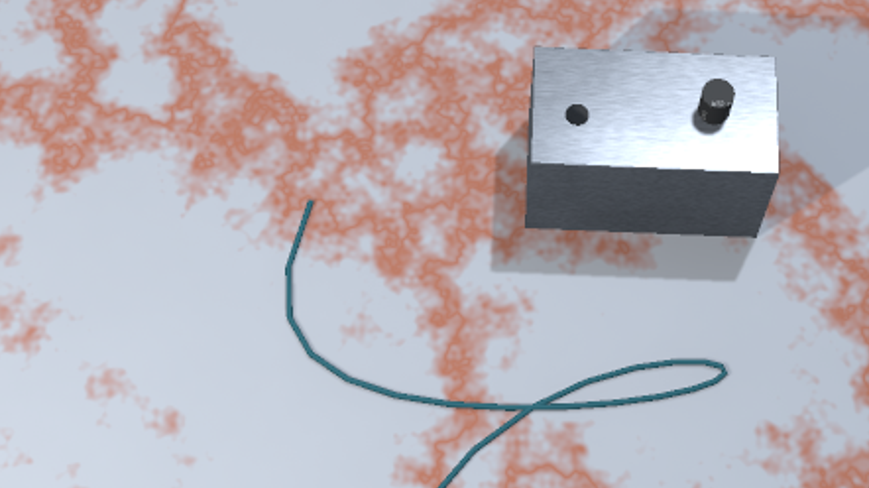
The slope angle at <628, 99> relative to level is 0 deg.
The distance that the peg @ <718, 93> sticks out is 1.8 cm.
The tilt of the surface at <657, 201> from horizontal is 90 deg.
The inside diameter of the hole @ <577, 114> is 1.2 cm.
